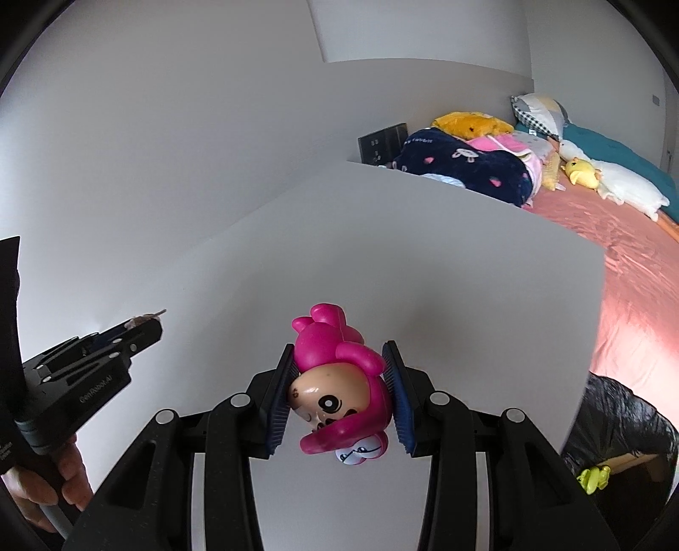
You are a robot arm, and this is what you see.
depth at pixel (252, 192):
39.6 centimetres
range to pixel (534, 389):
14.2 centimetres
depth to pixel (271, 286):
27.3 centimetres
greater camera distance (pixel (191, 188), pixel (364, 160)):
pixel (364, 160)
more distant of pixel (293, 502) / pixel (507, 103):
pixel (507, 103)
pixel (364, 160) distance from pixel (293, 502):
58.2 centimetres
